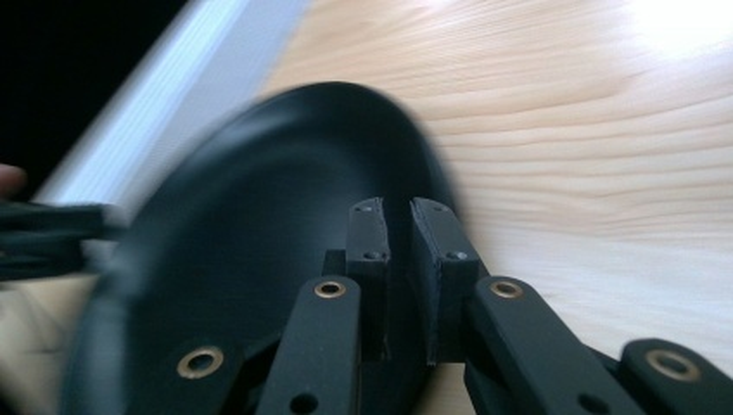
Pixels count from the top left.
Is the camera closer to the spot at (25,319) than to the spot at (690,137)?
1) No
2) Yes
Answer: 1
Give me the direct distance from the spot at (369,40) to the spot at (526,146).
1) 28.6 centimetres
2) 78.2 centimetres
3) 47.3 centimetres
4) 17.3 centimetres
Answer: 4
The spot at (82,267) is how far from the camera?
1) 19.5 centimetres
2) 11.6 centimetres
Answer: 1
I'm checking: the spot at (315,248) further than 8 centimetres from the camera?
1) Yes
2) No
Answer: 1
